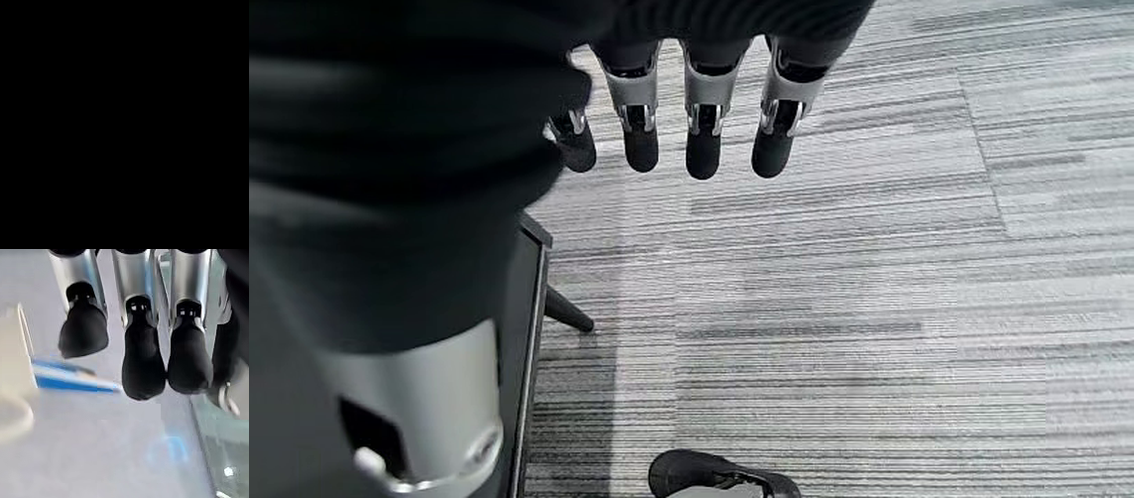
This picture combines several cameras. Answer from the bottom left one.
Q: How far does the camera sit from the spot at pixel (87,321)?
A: 5.1 in
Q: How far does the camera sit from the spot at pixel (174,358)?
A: 4.9 in
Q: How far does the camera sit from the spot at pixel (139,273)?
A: 5.3 in
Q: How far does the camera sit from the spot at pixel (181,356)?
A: 4.8 in
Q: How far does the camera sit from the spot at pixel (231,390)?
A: 4.3 in
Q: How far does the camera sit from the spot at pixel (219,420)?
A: 18.0 in
